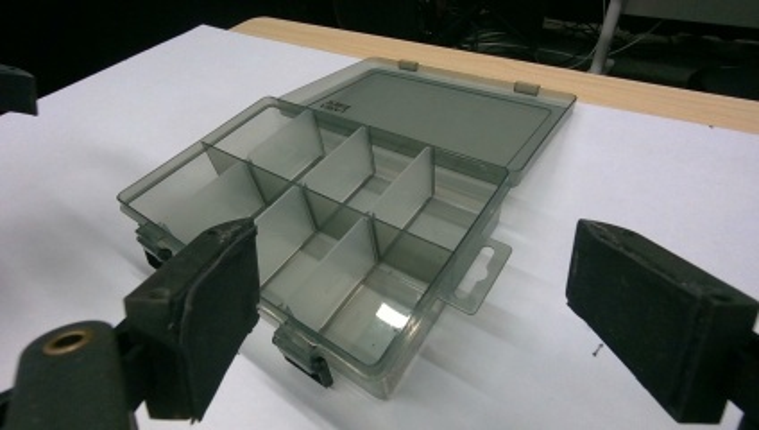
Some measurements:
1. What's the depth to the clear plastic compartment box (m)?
Roughly 0.27 metres
